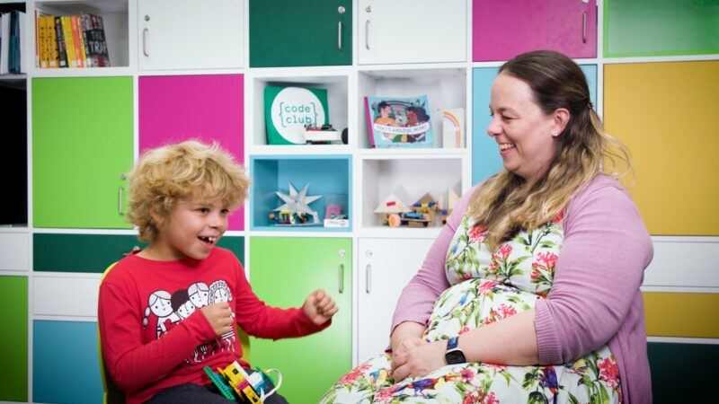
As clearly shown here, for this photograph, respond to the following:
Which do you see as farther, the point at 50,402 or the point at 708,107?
the point at 50,402

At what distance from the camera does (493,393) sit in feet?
4.43

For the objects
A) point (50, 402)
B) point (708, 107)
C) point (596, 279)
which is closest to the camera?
point (596, 279)

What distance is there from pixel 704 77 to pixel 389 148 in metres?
1.26

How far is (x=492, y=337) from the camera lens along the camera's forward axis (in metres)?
1.44

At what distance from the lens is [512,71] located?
1.70m

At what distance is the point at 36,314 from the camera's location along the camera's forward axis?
3.17 m

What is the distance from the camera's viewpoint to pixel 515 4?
2770mm

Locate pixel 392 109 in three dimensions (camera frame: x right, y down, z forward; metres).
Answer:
(0.14, -0.41, 3.03)

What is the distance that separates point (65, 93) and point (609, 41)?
2384 millimetres

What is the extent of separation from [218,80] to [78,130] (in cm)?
71

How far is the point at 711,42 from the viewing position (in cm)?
265

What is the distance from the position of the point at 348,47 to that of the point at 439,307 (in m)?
1.55

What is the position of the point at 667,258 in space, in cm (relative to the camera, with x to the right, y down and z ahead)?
(120, 22, 268)

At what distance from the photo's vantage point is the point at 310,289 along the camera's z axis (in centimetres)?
296

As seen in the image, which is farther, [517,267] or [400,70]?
[400,70]

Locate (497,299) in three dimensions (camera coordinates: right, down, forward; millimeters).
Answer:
(307, 217, 1530)

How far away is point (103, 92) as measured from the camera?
10.2ft

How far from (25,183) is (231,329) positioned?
2.22 meters

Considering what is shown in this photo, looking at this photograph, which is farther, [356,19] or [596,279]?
[356,19]

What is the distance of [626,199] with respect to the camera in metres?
1.54

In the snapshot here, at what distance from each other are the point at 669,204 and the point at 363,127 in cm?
129

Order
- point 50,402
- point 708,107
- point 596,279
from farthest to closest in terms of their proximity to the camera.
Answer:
point 50,402, point 708,107, point 596,279
